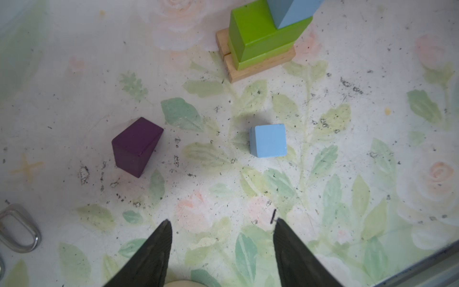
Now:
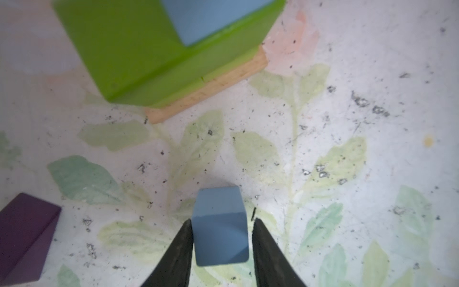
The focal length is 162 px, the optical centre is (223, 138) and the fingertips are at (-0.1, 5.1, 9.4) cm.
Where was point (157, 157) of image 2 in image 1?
[226, 104]
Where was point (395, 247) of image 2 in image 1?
[373, 181]
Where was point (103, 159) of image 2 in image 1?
[194, 102]
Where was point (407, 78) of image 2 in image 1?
[371, 73]
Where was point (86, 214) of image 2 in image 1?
[178, 135]
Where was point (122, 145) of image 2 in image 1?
[207, 94]
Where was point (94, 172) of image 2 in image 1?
[187, 109]
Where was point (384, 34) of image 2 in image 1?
[357, 48]
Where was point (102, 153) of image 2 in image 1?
[194, 98]
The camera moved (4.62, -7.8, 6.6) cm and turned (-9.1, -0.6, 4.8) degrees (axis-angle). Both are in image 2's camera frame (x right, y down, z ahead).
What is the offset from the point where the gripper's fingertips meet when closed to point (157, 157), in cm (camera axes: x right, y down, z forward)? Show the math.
Match in image 1: (226, 104)
Lens distortion: small
Corrected for the turn = (226, 104) rotated by (9.1, 0.6, -4.8) degrees = (224, 76)
Disparity in y = 76 − 157 = -81 px
Pixels from centre = 76 − 138 = -62 px
Depth = (focal length × move down − pixels from centre × move ahead) ÷ disparity = (162 × (-7.8) − (-62) × 6.6) ÷ (-81) = (-1263.6 − (-409.2)) ÷ (-81) = -854.4 ÷ (-81) = 10.5 cm
Right of the camera = (x − centre x) × depth ÷ focal length = (157 − 223) × 10.5 ÷ 162 = -4.3 cm
Down from the camera = (y − centre y) × depth ÷ focal length = (157 − 138) × 10.5 ÷ 162 = 1.2 cm
Offset = (right, down, depth) − fingertips = (-4.3, 1.2, 10.5) − (-0.1, 5.1, 9.4) = (-4.2, -3.9, 1.1) cm
Would the fingertips close on that exact spot? no
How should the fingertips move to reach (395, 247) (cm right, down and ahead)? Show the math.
Match in image 1: (373, 181)
Lens distortion: small
Corrected for the turn = (373, 181) rotated by (9.1, 0.6, -4.8) degrees = (375, 142)
Disparity in y = 142 − 247 = -105 px
Pixels from centre = 142 − 138 = 4 px
Depth = (focal length × move down − pixels from centre × move ahead) ÷ disparity = (162 × (-7.8) − 4 × 6.6) ÷ (-105) = (-1263.6 − 26.4) ÷ (-105) = -1290 ÷ (-105) = 12.3 cm
Right of the camera ≈ 13.1 cm
Down from the camera ≈ 7.8 cm
Offset = (right, down, depth) − fingertips = (13.1, 7.8, 12.3) − (-0.1, 5.1, 9.4) = (13.2, 2.7, 2.9) cm
Would the fingertips close on that exact spot? no
